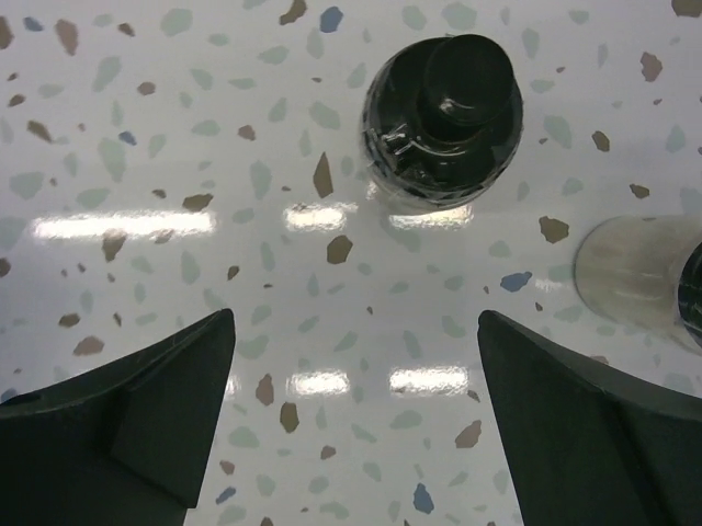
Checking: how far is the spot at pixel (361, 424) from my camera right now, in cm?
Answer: 27.7 centimetres.
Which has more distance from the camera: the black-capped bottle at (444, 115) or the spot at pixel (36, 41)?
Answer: The spot at pixel (36, 41).
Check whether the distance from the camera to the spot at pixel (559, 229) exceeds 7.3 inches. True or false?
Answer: True.
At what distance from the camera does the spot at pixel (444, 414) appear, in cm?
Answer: 27.5 centimetres.
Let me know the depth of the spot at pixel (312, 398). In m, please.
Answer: 0.275 metres.
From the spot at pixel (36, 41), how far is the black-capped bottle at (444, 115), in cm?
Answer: 27.1 centimetres.
